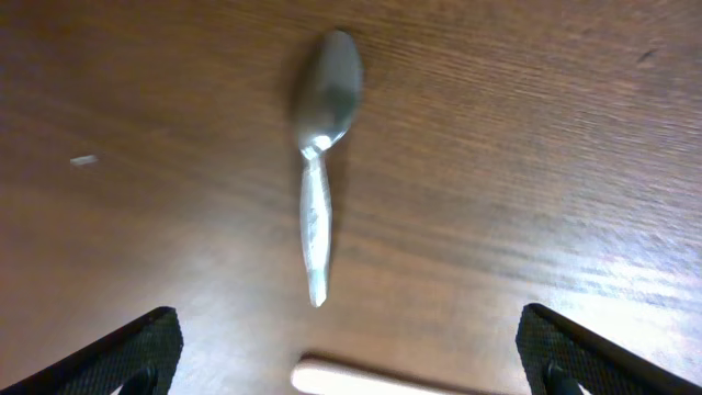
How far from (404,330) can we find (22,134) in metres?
0.21

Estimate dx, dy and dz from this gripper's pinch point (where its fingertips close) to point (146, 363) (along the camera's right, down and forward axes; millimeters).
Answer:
(-46, 4, -15)

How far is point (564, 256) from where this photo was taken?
16.0cm

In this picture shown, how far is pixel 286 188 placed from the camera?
163 mm

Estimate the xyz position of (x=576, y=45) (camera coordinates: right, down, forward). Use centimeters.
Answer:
(8.0, -5.4, 12.5)

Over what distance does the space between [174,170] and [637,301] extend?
226 mm

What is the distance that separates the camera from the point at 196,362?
22.4 centimetres

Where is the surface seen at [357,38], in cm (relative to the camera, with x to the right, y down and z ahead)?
(0.2, -6.0, 13.3)

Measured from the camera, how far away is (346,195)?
160 mm

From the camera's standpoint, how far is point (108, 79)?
15.3cm

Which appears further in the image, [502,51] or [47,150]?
[47,150]

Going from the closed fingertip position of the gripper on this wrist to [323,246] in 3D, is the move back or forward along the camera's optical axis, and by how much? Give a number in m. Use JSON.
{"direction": "forward", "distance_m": 0.074}

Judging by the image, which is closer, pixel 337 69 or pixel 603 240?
pixel 337 69

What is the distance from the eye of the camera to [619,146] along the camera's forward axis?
137 millimetres

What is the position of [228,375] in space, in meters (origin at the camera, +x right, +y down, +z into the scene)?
(-0.078, 0.113, 0.225)

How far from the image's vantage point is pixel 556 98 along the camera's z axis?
0.13 metres

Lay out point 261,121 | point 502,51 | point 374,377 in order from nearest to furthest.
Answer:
point 502,51
point 261,121
point 374,377

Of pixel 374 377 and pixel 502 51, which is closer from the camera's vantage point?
pixel 502 51

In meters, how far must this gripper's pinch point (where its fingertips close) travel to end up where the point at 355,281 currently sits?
0.09

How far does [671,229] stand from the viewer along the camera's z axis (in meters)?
0.15

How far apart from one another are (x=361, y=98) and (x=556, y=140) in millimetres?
79

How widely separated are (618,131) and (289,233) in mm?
144

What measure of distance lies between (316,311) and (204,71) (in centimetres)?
12.9

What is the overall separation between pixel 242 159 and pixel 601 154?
0.15m

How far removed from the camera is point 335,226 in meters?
0.17

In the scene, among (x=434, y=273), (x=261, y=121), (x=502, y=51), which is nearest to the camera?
(x=502, y=51)

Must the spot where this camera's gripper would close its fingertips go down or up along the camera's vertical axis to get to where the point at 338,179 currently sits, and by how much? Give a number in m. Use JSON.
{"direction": "up", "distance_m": 0.042}
